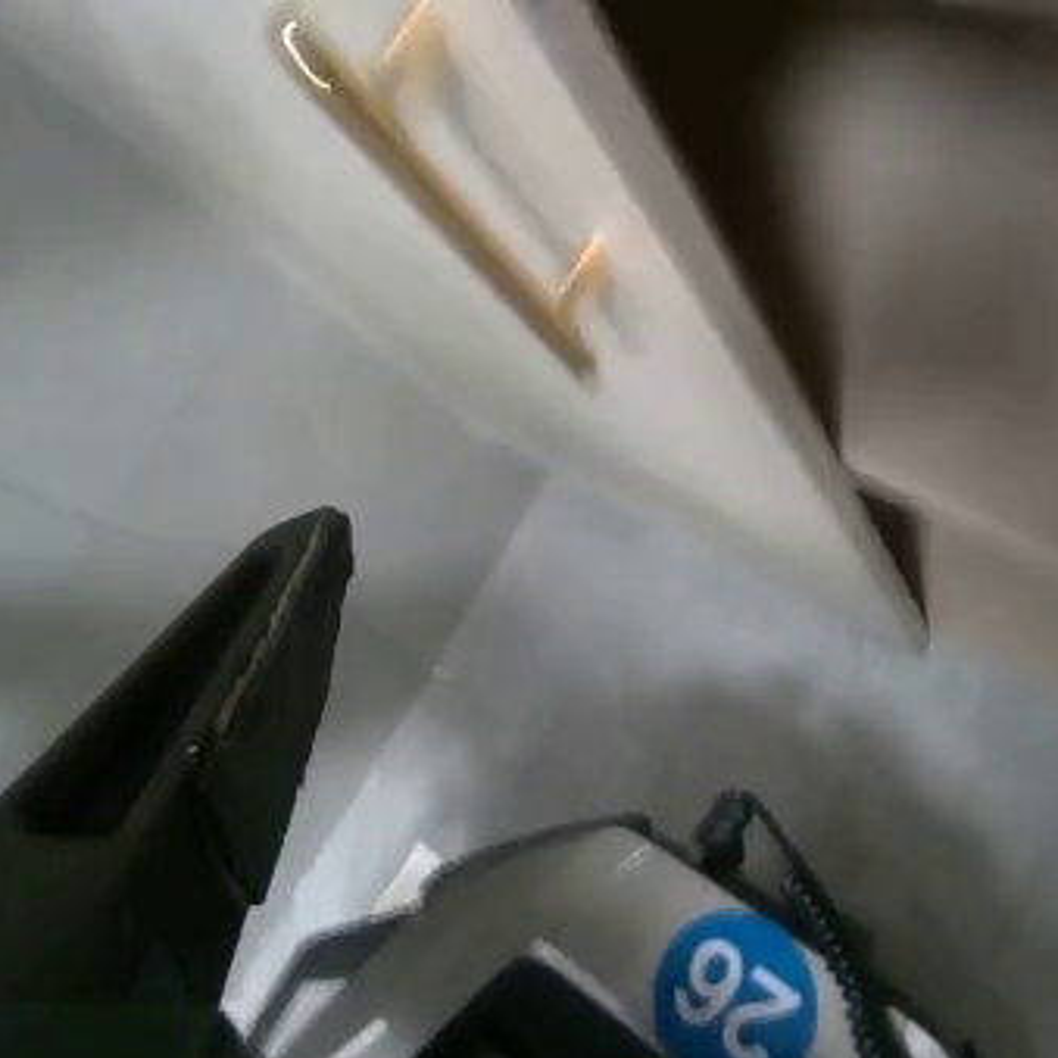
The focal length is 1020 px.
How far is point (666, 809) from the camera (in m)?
0.88
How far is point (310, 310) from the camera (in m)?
0.73
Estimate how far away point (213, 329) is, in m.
0.68
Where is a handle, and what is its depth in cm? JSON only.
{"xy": [351, 95], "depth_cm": 23.9}
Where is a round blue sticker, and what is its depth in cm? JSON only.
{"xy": [734, 978], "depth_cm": 57.6}
